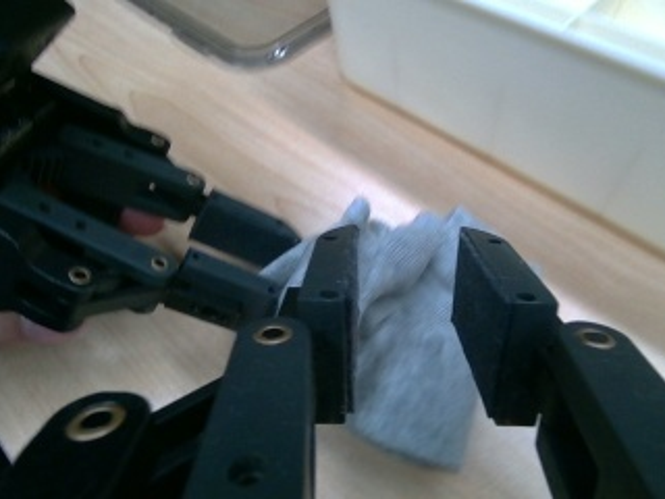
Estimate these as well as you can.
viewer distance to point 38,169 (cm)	15.6
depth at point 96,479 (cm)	5.0
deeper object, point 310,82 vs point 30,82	point 310,82
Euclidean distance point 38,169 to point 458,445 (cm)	16.5
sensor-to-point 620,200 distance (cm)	17.3
